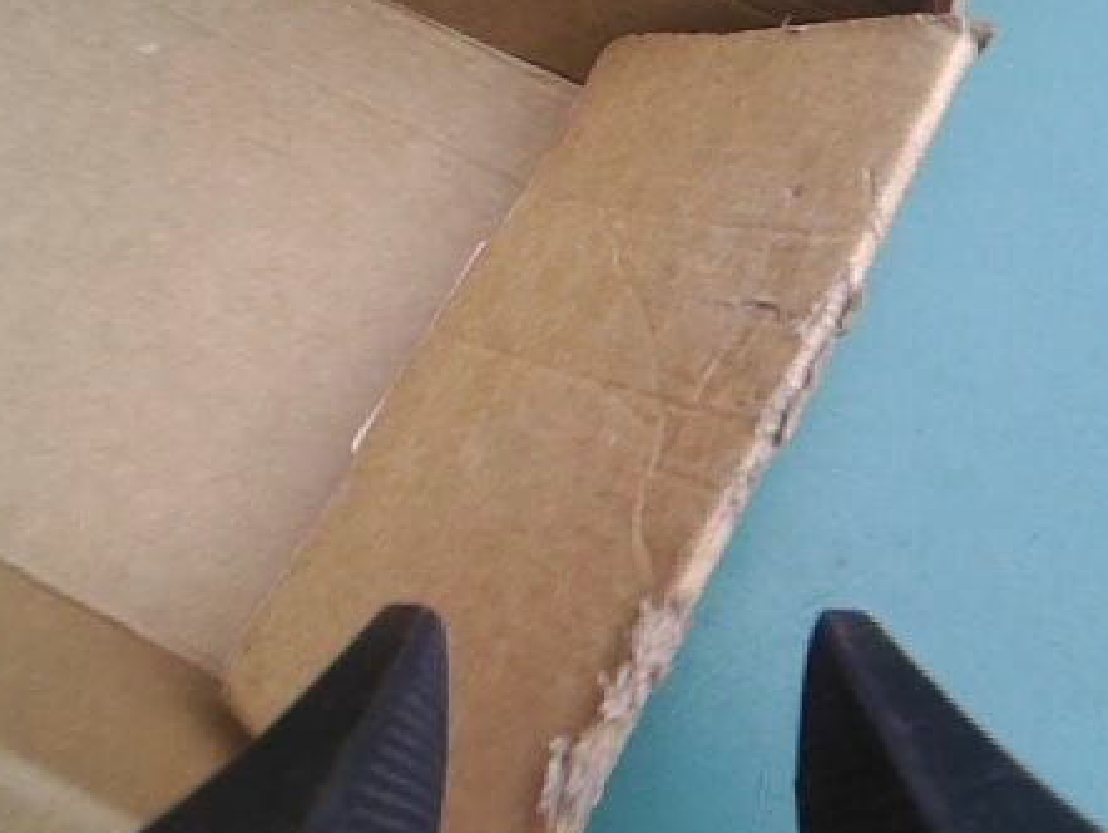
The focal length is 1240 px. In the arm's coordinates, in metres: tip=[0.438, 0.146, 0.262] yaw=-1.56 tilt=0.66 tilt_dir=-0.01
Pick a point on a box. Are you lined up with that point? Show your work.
Box: at (342, 222)
Spot straight below the gripper: (608, 711)
Error right in the picture ≈ -0.065 m
Error up in the picture ≈ 0.118 m
Picture right, in the arm's axes = (cos(yaw), sin(yaw)) = (cos(-1.56), sin(-1.56)) = (0.011, -1.000)
Picture up, in the arm's axes = (-sin(yaw), cos(yaw)) = (1.000, 0.011)
Move = error right * picture right + error up * picture up = -0.065 * (0.011, -1.000) + 0.118 * (1.000, 0.011) = (0.117, 0.066) m
Goal = tip + move = (0.438, 0.146) + (0.117, 0.066) = (0.555, 0.212) m
Distance to move = sqrt(0.117^2 + 0.066^2) = 0.134 m
Lined up (within 0.02 m)? 0.134 >= 0.02, so no
